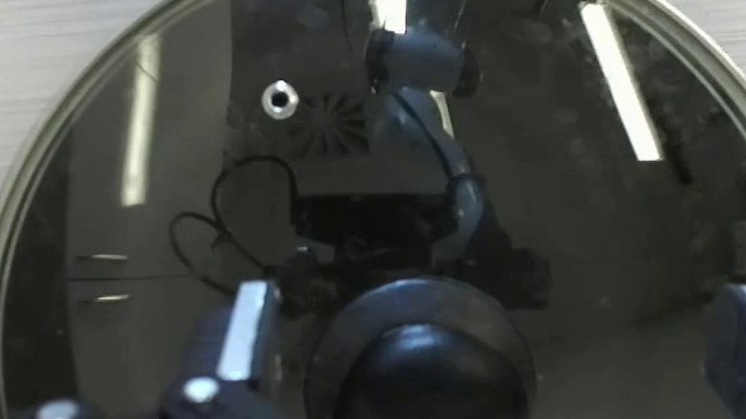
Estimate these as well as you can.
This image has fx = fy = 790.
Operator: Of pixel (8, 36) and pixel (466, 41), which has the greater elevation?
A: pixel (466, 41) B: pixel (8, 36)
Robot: A
